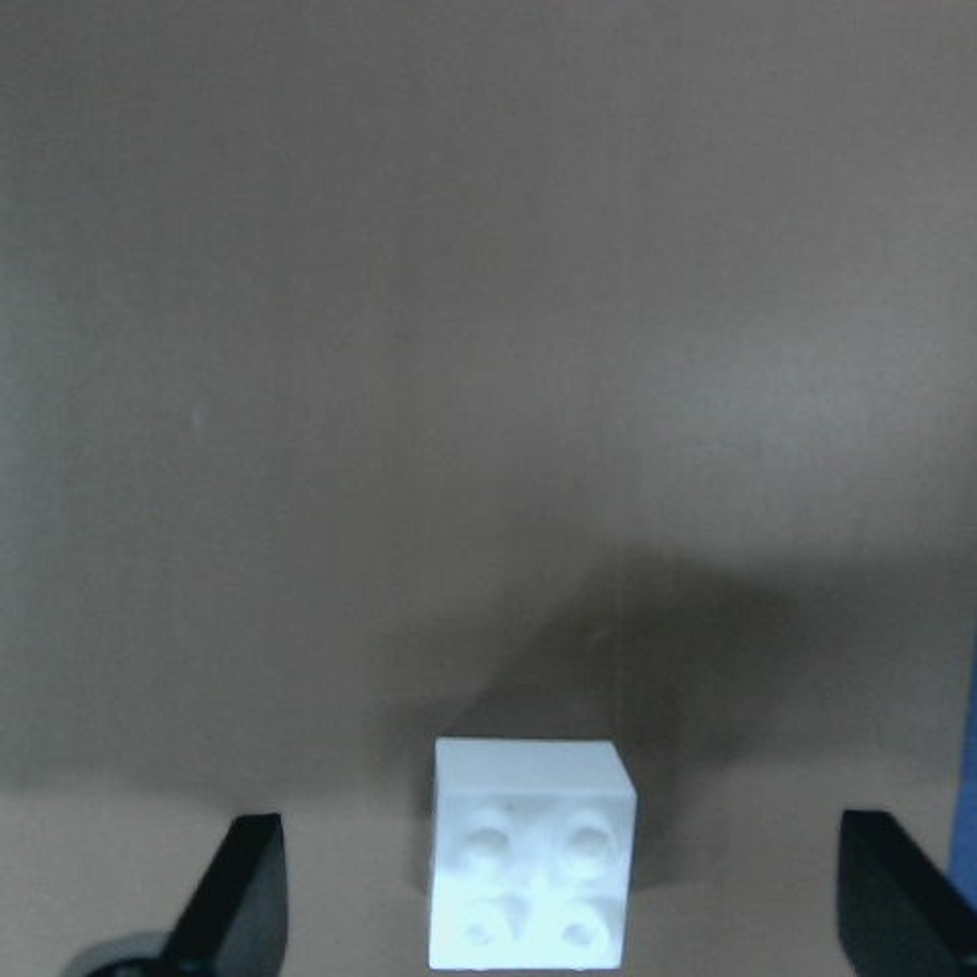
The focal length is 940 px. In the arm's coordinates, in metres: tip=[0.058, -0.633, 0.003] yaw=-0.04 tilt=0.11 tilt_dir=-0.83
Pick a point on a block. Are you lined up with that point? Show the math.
Block: at (532, 813)
Spot straight below the gripper: (566, 829)
Offset right in the picture ≈ -0.007 m
Offset up in the picture ≈ 0.011 m
Picture right, in the arm's axes = (cos(yaw), sin(yaw)) = (cos(-0.04), sin(-0.04)) = (0.999, -0.040)
Picture up, in the arm's axes = (-sin(yaw), cos(yaw)) = (0.040, 0.999)
Move = offset right × picture right + offset up × picture up = -0.007 × (0.999, -0.040) + 0.011 × (0.040, 0.999) = (-0.007, 0.011) m
Goal = tip + move = (0.058, -0.633) + (-0.007, 0.011) = (0.051, -0.622) m
Length of the move = √((-0.007)² + 0.011²) = 0.013 m
Lined up (within 0.02 m)? 0.013 < 0.02, so yes
